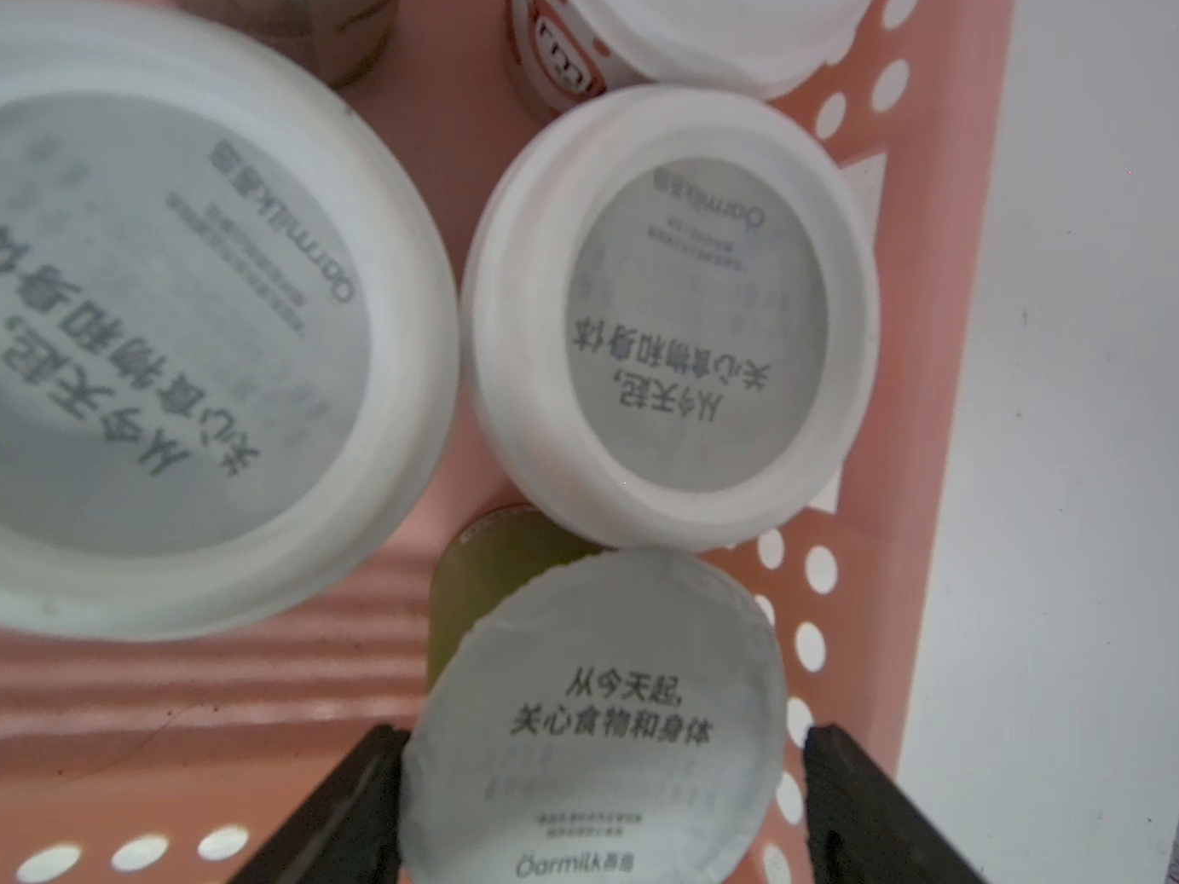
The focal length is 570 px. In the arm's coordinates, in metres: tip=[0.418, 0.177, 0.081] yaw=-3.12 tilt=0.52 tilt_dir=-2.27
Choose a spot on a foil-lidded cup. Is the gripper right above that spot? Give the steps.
Foil-lidded cup: at (597, 702)
Going straight down, the gripper lands at: (593, 758)
Offset right in the image ≈ -0.003 m
Offset up in the image ≈ 0.014 m
Image right, in the arm's axes = (cos(yaw), sin(yaw)) = (cos(-3.12), sin(-3.12)) = (-1.000, -0.022)
Image up, in the arm's axes = (-sin(yaw), cos(yaw)) = (0.022, -1.000)
Move = offset right · image right + offset up · image up = -0.003 · (-1.000, -0.022) + 0.014 · (0.022, -1.000) = (0.003, -0.014) m
New position = tip + move = (0.418, 0.177) + (0.003, -0.014) = (0.421, 0.163) m
Length of the move = √(0.003² + (-0.014)²) = 0.014 m
Lined up (within 0.02 m)? 0.014 < 0.02, so yes
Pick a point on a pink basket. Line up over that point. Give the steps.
Pink basket: at (38, 878)
Going straight down, the gripper lands at: (593, 758)
Offset right in the image ≈ -0.107 m
Offset up in the image ≈ -0.048 m
Image right, in the arm's axes = (cos(yaw), sin(yaw)) = (cos(-3.12), sin(-3.12)) = (-1.000, -0.022)
Image up, in the arm's axes = (-sin(yaw), cos(yaw)) = (0.022, -1.000)
Move = offset right · image right + offset up · image up = -0.107 · (-1.000, -0.022) + (-0.048) · (0.022, -1.000) = (0.106, 0.050) m
New position = tip + move = (0.418, 0.177) + (0.106, 0.050) = (0.524, 0.227) m
Length of the move = √(0.106² + 0.050²) = 0.117 m
Lined up before moving (within 0.02 m)? 0.117 ≥ 0.02, so no
